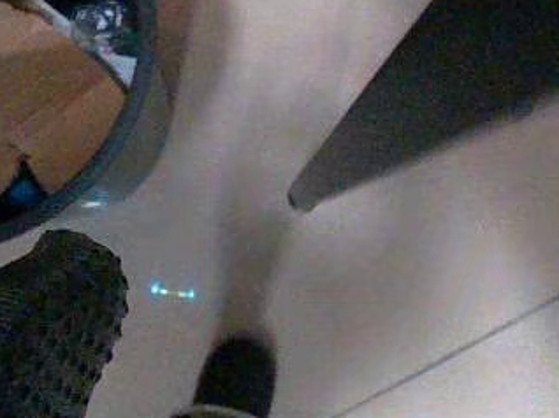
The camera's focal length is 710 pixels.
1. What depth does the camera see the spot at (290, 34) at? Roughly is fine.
0.63 m.
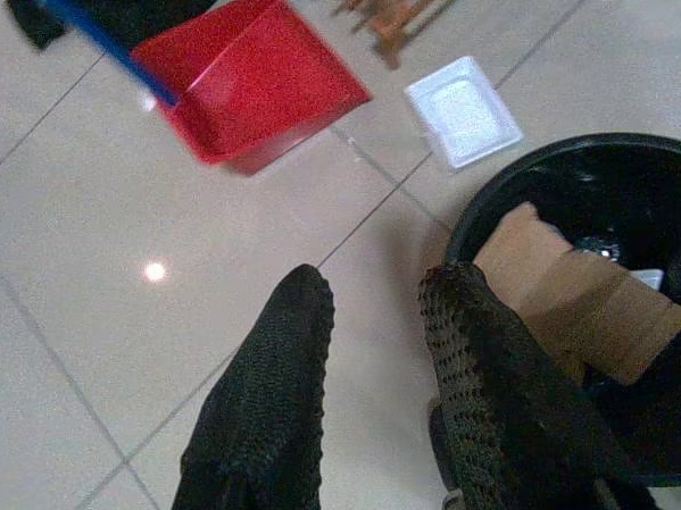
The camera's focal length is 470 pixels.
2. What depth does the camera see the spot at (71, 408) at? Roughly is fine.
0.70 m.
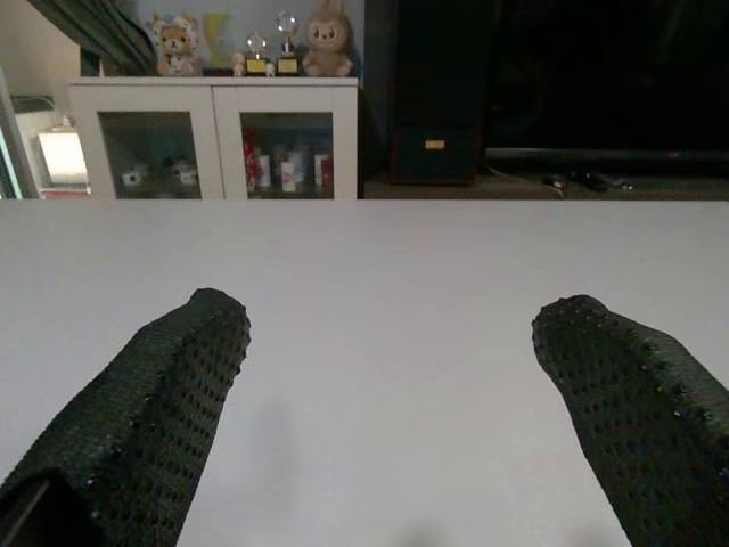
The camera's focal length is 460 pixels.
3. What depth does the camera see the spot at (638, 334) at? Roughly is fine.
0.08 m.
